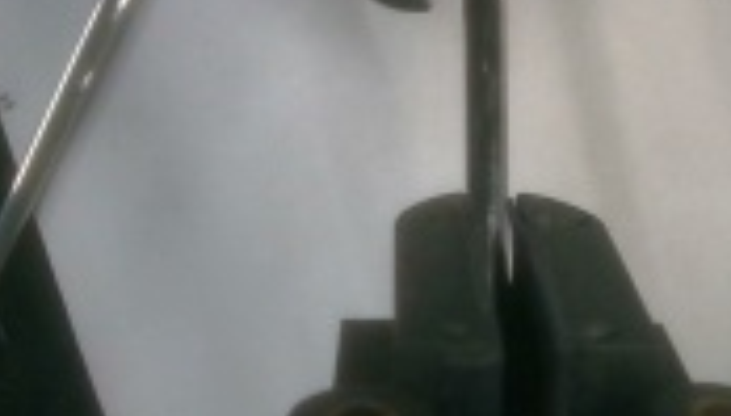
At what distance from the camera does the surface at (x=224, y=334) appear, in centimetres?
Looks like 16.2 centimetres.
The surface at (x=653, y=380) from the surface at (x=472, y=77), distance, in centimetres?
About 7.6 centimetres apart.
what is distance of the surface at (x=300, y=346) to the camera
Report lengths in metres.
Its depth is about 0.162 metres.
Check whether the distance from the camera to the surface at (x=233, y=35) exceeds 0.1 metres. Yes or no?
Yes
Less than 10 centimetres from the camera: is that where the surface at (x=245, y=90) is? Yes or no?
No
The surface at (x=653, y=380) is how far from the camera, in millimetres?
Maybe 74 millimetres.
